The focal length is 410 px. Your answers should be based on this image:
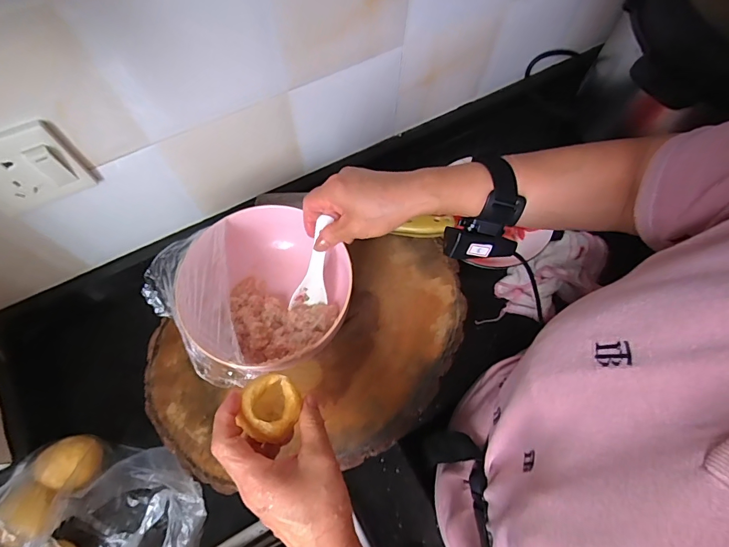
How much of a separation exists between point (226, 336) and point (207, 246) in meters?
0.103

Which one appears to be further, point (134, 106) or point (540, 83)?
point (540, 83)

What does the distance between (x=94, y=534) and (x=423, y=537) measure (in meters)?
0.374

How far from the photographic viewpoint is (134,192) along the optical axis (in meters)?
0.463

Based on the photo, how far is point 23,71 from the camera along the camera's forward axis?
0.312m

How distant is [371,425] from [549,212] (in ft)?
0.929

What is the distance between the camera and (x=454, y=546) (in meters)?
0.403

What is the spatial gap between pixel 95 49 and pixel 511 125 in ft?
1.862

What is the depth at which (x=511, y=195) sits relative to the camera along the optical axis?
370mm

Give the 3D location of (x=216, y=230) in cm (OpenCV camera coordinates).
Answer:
(-16.4, -4.7, 45.2)

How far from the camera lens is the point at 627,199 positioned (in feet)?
1.160

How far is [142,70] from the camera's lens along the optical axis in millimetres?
360

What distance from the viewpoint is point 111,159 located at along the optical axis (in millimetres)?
410

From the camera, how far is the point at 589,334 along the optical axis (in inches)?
9.25

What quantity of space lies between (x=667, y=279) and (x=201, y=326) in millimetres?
380

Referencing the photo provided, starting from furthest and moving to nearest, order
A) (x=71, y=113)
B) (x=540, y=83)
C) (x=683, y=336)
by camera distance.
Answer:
(x=540, y=83), (x=71, y=113), (x=683, y=336)

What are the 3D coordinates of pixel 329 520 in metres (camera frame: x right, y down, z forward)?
(-0.024, 0.171, 0.283)

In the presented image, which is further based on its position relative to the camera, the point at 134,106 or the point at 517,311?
the point at 517,311

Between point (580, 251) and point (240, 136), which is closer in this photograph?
point (240, 136)

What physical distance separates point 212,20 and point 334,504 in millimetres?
407

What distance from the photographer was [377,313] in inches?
19.35

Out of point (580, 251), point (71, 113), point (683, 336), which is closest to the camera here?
point (683, 336)

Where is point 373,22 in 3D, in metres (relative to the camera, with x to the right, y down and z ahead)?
(0.010, -0.262, 0.427)
